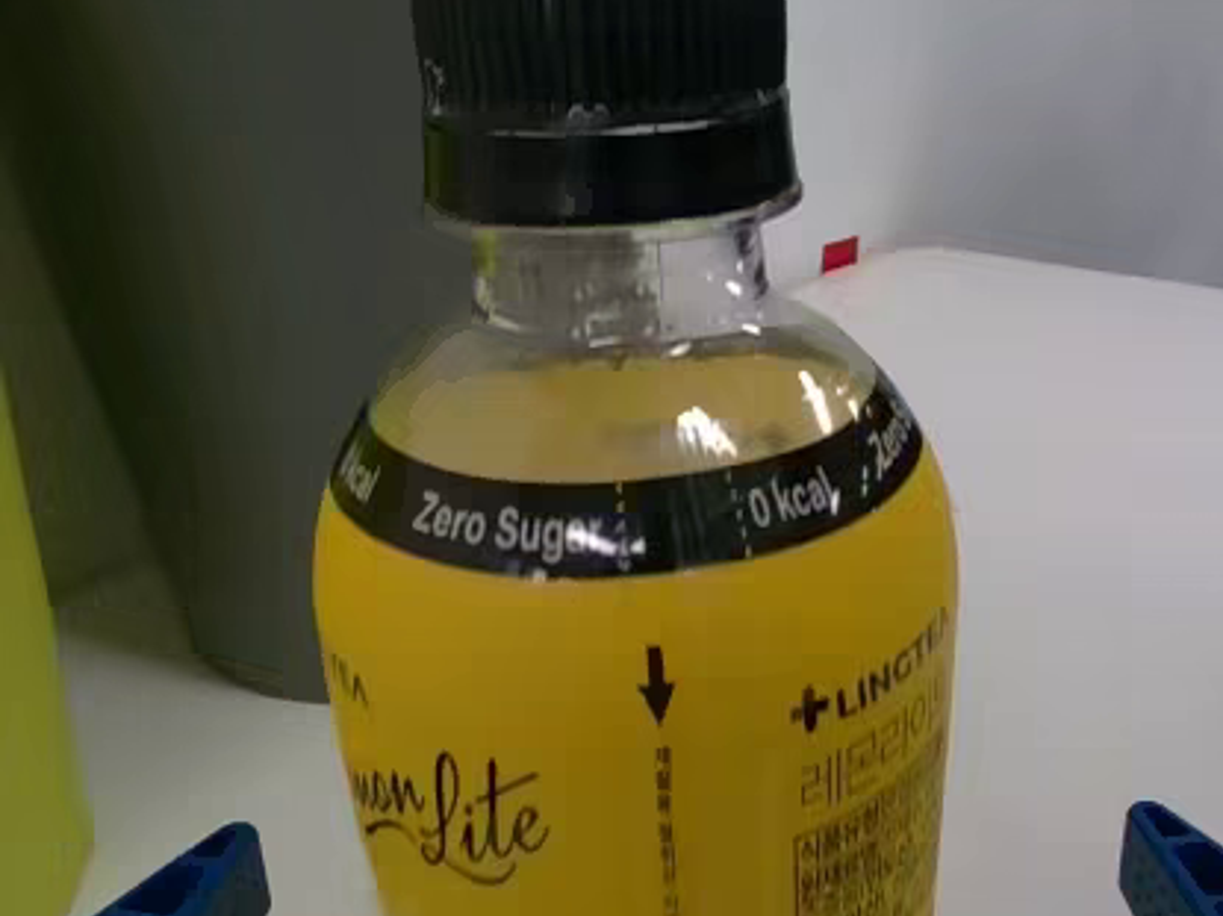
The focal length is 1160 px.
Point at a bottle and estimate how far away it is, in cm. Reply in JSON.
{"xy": [632, 808], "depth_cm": 9.3}
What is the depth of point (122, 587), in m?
0.427
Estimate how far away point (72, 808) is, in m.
0.287
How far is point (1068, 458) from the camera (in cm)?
49.9
